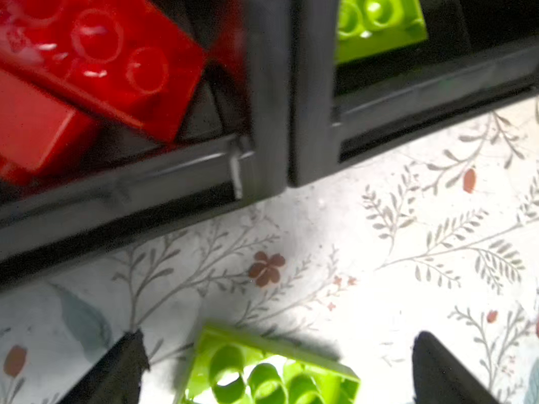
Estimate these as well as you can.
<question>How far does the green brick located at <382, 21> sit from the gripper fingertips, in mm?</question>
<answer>It measures 119 mm.</answer>
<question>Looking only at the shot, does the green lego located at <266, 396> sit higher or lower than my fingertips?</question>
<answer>In the shot, the green lego located at <266, 396> appears lower than the fingertips.</answer>
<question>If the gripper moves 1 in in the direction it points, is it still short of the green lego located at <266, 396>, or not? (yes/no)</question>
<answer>No</answer>
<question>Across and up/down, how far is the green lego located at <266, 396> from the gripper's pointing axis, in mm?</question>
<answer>To line the gripper up with the green lego located at <266, 396> in its own frame, it should move 3 mm to the left and 43 mm down.</answer>
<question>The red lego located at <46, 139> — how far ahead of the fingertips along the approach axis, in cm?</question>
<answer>Close to 2.1 cm.</answer>
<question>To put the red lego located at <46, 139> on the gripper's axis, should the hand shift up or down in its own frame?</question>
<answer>For pointing at the red lego located at <46, 139>, the required vertical shift in the gripper's frame is up.</answer>
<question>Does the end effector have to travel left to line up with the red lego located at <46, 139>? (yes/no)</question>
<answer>Yes</answer>
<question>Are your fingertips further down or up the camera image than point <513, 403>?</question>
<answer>The fingertips are further up in the camera image.</answer>
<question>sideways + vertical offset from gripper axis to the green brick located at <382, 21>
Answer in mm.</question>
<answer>The gripper should go 44 mm to the right and 71 mm up.</answer>
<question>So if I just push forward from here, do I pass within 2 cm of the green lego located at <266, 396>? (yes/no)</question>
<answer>No</answer>
